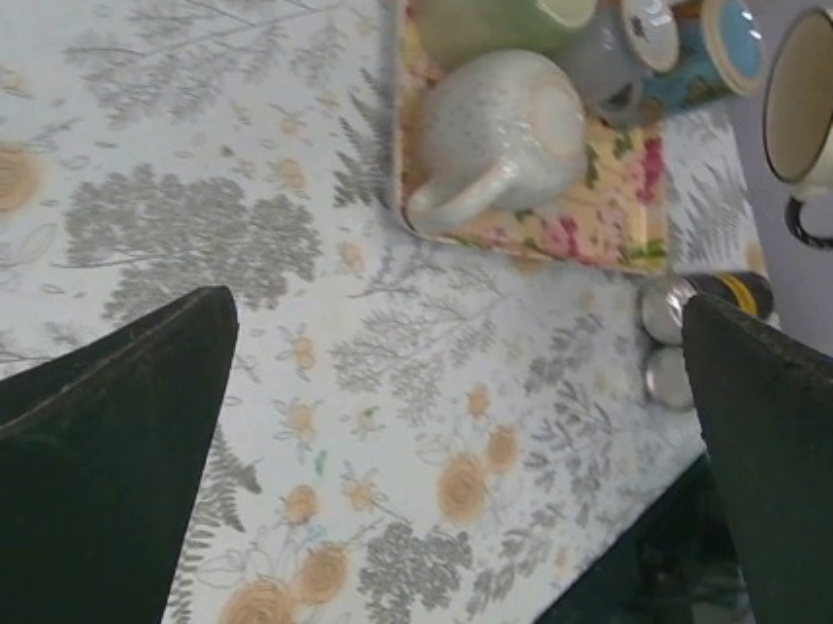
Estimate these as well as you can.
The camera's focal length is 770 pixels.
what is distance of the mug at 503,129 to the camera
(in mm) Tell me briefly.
Roughly 420 millimeters from the viewpoint.

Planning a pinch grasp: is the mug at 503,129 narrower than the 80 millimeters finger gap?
No.

